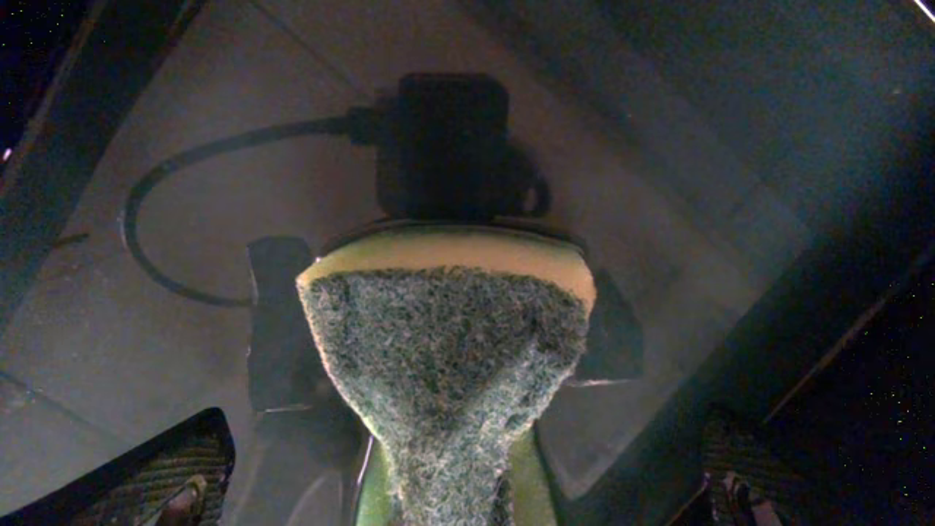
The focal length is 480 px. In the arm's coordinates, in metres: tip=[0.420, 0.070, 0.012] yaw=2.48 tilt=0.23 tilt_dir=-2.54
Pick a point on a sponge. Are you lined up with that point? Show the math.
Sponge: at (444, 364)
Where the gripper would land: (464, 432)
Gap right in the picture ≈ -0.004 m
Gap up in the picture ≈ 0.021 m
Picture right, in the arm's axes = (cos(yaw), sin(yaw)) = (cos(2.48), sin(2.48)) = (-0.789, 0.614)
Picture up, in the arm's axes = (-sin(yaw), cos(yaw)) = (-0.614, -0.789)
Move = gap right × picture right + gap up × picture up = -0.004 × (-0.789, 0.614) + 0.021 × (-0.614, -0.789) = (-0.010, -0.019) m
Goal = tip + move = (0.420, 0.070) + (-0.010, -0.019) = (0.410, 0.051) m
Distance to move = √((-0.010)² + (-0.019)²) = 0.021 m
Lined up (within 0.02 m)? 0.021 ≥ 0.02, so no
